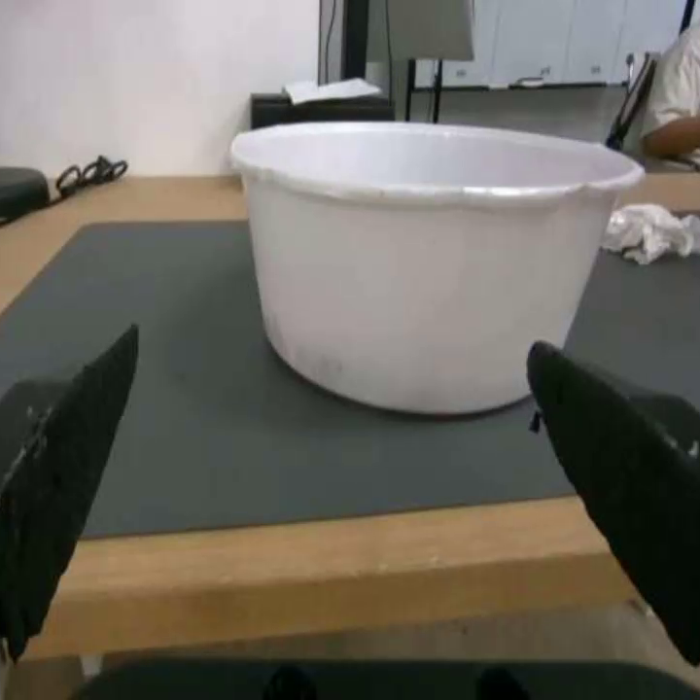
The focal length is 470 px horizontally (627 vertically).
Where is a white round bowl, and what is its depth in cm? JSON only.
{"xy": [422, 251], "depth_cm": 20.7}
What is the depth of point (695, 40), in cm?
173.4
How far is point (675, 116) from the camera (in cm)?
172.3
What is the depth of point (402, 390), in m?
0.24
